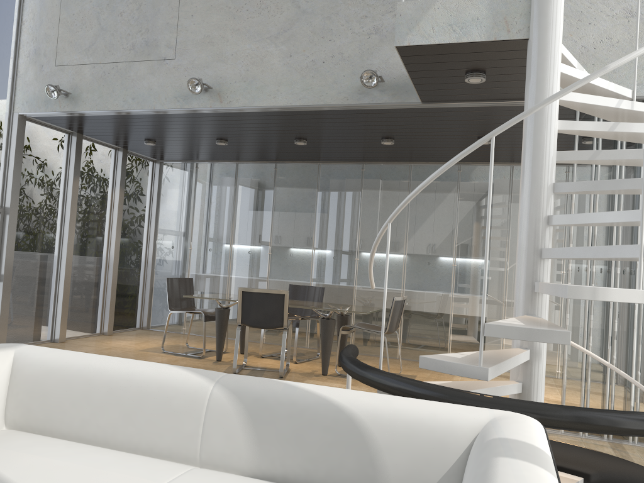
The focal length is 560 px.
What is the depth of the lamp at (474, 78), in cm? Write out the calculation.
Edges: (464, 77), (485, 77)
True size ≈ 15.8 cm
Size in the image = 485 - 464 = 21 px
Distance from the camera = focal length · true size / size in the image = 560 · 15.8 / 21 = 421.3 cm
